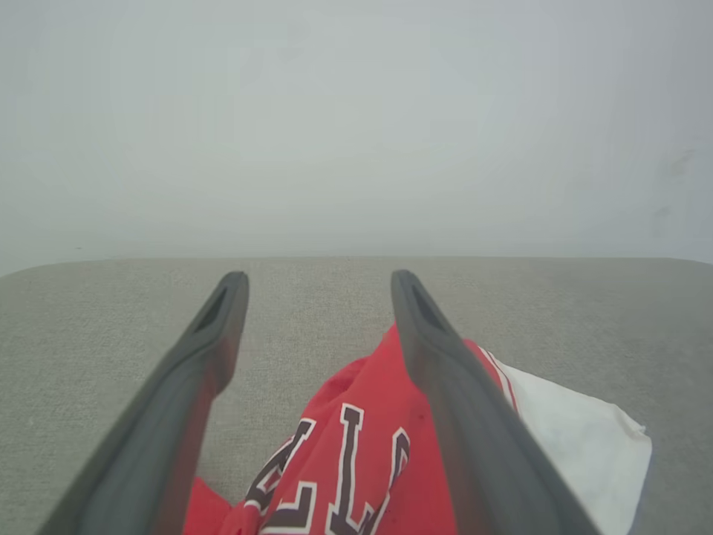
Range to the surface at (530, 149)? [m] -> about 0.636m
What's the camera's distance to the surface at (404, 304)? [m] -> about 0.093m
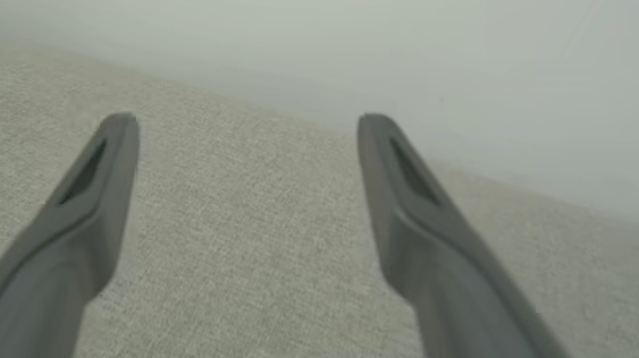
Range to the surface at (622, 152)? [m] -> about 0.508m
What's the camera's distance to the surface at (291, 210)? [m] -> about 0.308m
